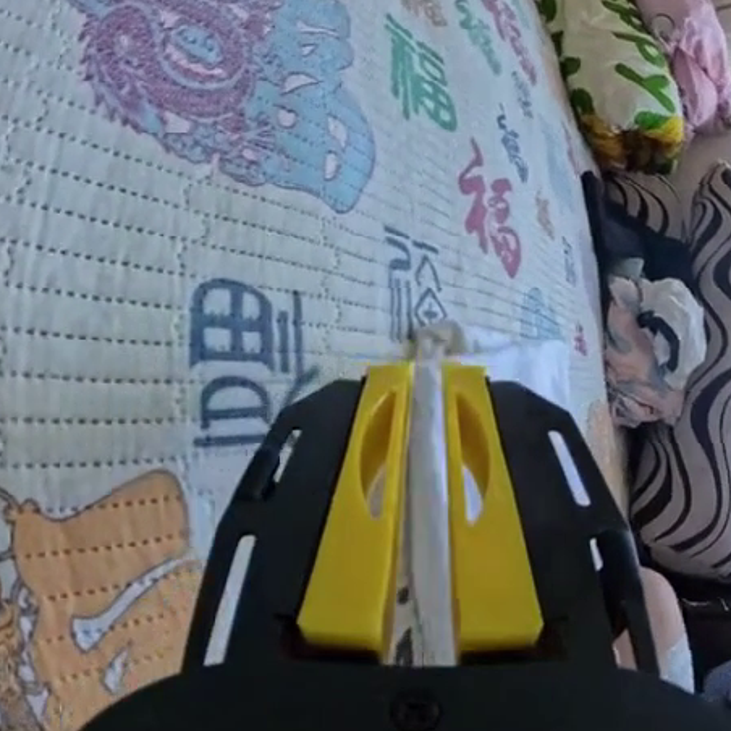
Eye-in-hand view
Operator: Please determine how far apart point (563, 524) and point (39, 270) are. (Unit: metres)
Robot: I'd say 0.167 metres.
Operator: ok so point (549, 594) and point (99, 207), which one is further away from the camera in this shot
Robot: The farther one is point (99, 207).
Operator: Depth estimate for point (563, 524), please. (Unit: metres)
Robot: Looks like 0.072 metres.
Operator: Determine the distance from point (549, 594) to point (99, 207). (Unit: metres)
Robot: Just about 0.179 metres.
